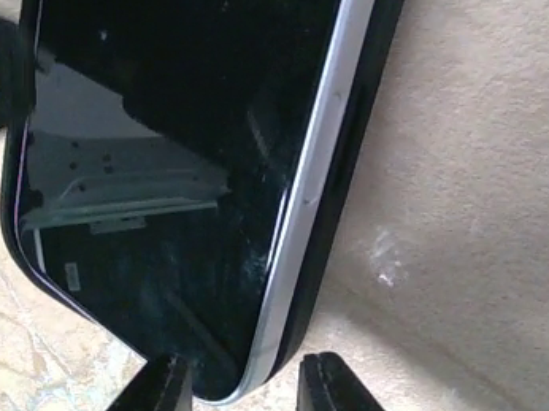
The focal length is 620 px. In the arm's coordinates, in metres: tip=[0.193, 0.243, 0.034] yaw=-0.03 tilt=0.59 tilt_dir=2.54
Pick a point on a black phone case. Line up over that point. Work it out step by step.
Black phone case: pixel (300, 316)
Going straight down, the gripper lands at: (293, 347)
Error right in the image ≈ 0.000 m
Error up in the image ≈ 0.004 m
Image right, in the arm's axes = (cos(yaw), sin(yaw)) = (cos(-0.03), sin(-0.03)) = (1.000, -0.030)
Image up, in the arm's axes = (-sin(yaw), cos(yaw)) = (0.030, 1.000)
Move = error right × image right + error up × image up = 0.000 × (1.000, -0.030) + 0.004 × (0.030, 1.000) = (0.000, 0.004) m
New position = tip + move = (0.193, 0.243) + (0.000, 0.004) = (0.193, 0.247) m
Distance to move = √(0.000² + 0.004²) = 0.004 m
Already lined up (within 0.02 m)? 0.004 < 0.02, so yes
